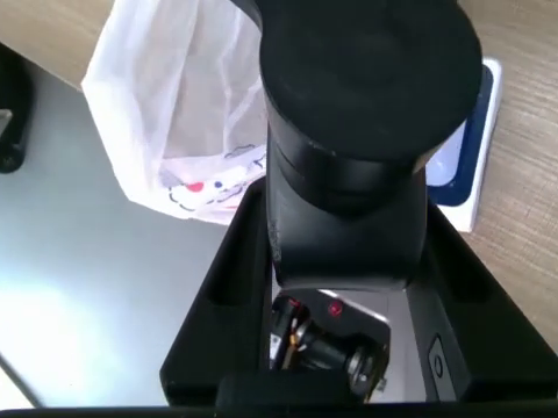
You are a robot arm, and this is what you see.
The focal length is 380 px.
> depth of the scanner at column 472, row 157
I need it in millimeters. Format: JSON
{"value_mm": 257}
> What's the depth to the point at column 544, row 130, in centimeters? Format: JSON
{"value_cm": 25.7}
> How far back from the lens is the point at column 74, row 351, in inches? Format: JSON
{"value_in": 58.0}
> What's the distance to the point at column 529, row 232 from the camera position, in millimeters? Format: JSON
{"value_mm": 263}
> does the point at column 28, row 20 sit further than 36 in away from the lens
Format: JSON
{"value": false}
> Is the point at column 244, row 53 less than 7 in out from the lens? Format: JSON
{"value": false}
